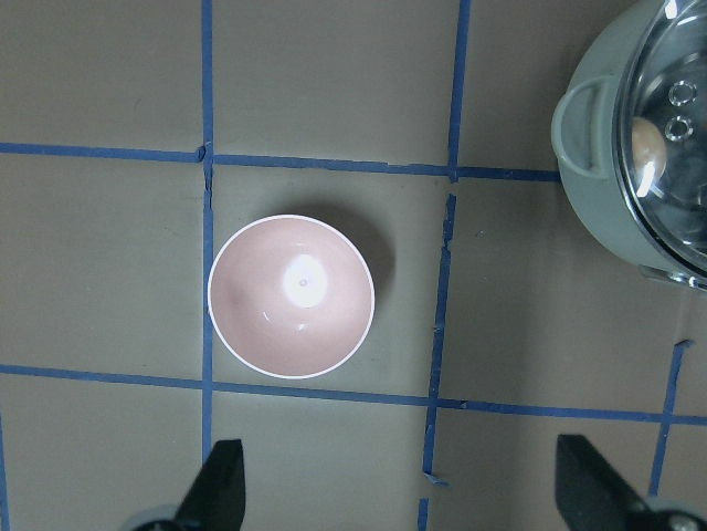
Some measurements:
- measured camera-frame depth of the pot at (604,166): 36.5 centimeters
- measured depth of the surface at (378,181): 49.7 centimeters
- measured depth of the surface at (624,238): 40.0 centimeters
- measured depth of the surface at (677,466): 53.0 centimeters
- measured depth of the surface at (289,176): 50.2 centimeters
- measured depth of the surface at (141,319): 53.7 centimeters
